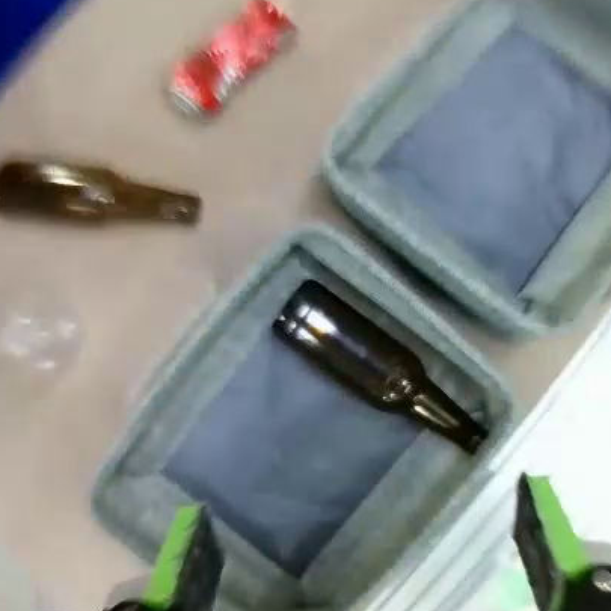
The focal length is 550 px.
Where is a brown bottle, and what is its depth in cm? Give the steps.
Position in the image: (319, 325)
Opposite edges: (365, 399), (403, 347)
Apparent size = √((403 − 365)² + (399 − 347)²) = 64 px
Physical size ≈ 4.9 cm
Distance from the camera = focal length × physical size ÷ apparent size = 550 × 4.9 ÷ 64 = 42.1 cm
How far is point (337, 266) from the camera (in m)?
0.397
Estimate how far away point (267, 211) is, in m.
0.448
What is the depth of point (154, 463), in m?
0.446
